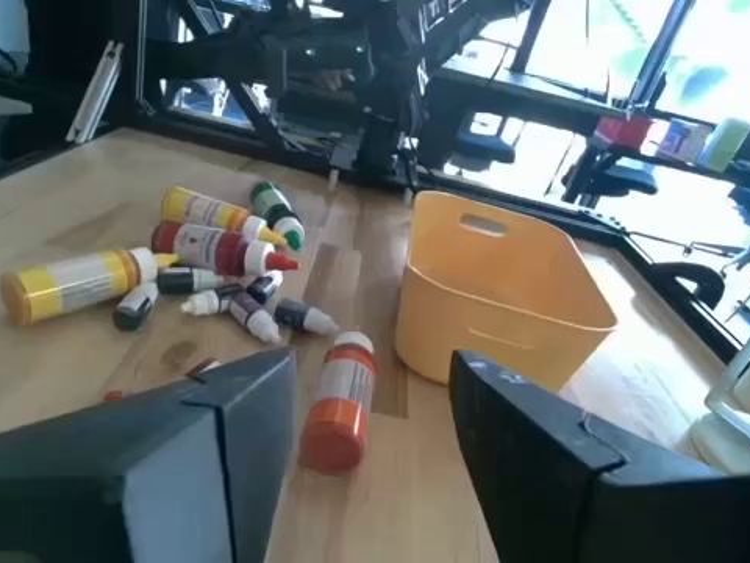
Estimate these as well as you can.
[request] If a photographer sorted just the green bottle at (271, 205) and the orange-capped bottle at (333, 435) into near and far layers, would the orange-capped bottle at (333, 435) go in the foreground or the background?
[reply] the foreground
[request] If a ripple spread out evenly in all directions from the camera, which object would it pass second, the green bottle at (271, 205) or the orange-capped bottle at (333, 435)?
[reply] the green bottle
